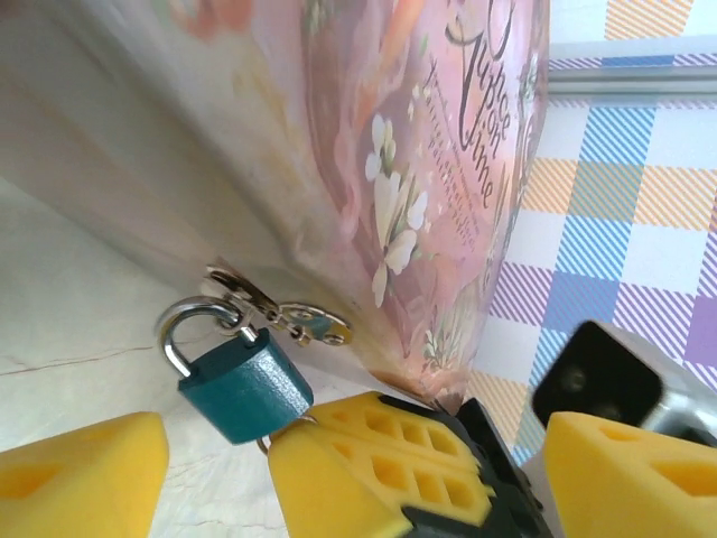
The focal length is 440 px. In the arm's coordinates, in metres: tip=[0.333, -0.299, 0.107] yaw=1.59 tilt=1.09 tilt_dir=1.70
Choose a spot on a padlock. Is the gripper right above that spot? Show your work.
Padlock: at (244, 381)
Where the gripper would land: (252, 400)
Error right in the image ≈ -0.002 m
Error up in the image ≈ 0.006 m
Image right, in the arm's axes = (cos(yaw), sin(yaw)) = (cos(1.59), sin(1.59)) = (-0.019, 1.000)
Image up, in the arm's axes = (-sin(yaw), cos(yaw)) = (-1.000, -0.019)
Move = error right * image right + error up * image up = -0.002 * (-0.019, 1.000) + 0.006 * (-1.000, -0.019) = (-0.006, -0.002) m
New position = tip + move = (0.333, -0.299) + (-0.006, -0.002) = (0.327, -0.301) m
Length of the move = sqrt((-0.006)^2 + (-0.002)^2) = 0.006 m
Lined up (within 0.02 m)? 0.006 < 0.02, so yes
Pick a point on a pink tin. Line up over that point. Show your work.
Pink tin: at (447, 168)
Where the gripper would land: (252, 400)
Error right in the image ≈ 0.043 m
Error up in the image ≈ 0.051 m
Image right, in the arm's axes = (cos(yaw), sin(yaw)) = (cos(1.59), sin(1.59)) = (-0.019, 1.000)
Image up, in the arm's axes = (-sin(yaw), cos(yaw)) = (-1.000, -0.019)
Move = error right * image right + error up * image up = 0.043 * (-0.019, 1.000) + 0.051 * (-1.000, -0.019) = (-0.052, 0.042) m
New position = tip + move = (0.333, -0.299) + (-0.052, 0.042) = (0.281, -0.257) m
Length of the move = sqrt((-0.052)^2 + 0.042^2) = 0.067 m
Already lined up (within 0.02 m)? 0.067 >= 0.02, so no
